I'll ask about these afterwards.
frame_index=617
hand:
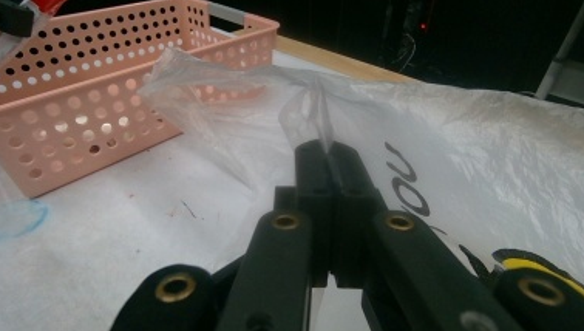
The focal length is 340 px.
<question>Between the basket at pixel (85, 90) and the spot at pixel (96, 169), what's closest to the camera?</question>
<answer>The basket at pixel (85, 90)</answer>
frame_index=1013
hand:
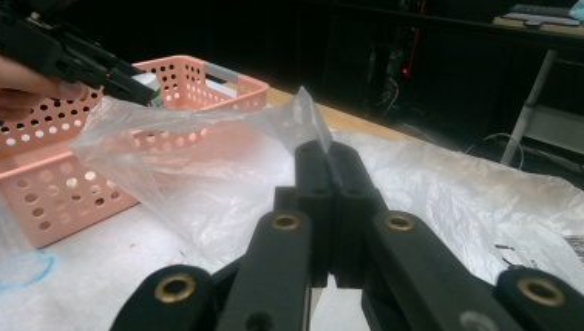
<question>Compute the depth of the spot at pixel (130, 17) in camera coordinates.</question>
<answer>111.2 cm</answer>
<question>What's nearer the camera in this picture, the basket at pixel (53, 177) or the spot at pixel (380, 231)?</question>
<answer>The spot at pixel (380, 231)</answer>
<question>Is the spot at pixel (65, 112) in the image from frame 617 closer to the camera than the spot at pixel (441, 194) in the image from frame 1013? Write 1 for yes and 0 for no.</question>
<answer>1</answer>
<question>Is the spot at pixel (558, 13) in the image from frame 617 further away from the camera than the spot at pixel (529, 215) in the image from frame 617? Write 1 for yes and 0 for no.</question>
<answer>1</answer>
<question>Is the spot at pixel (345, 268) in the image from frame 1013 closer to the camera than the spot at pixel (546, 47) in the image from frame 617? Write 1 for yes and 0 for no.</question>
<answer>1</answer>
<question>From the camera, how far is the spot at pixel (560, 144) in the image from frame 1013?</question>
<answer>140.5 cm</answer>
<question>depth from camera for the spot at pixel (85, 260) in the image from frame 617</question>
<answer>22.5 cm</answer>
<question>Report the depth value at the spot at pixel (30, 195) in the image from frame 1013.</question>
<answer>26.6 cm</answer>
